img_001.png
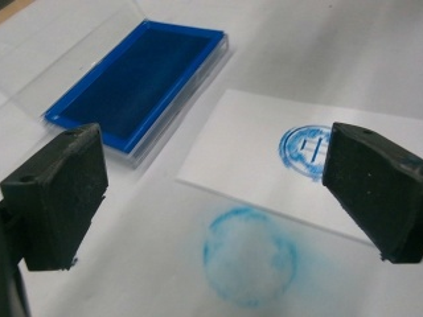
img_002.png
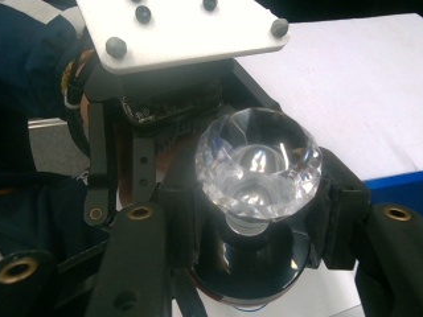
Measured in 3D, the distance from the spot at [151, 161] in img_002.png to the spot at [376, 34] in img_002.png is 18 inches.
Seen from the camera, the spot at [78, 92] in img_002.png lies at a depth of 8 inches.
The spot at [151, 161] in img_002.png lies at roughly 5 inches from the camera.
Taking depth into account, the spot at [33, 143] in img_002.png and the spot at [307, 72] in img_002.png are 49 inches apart.
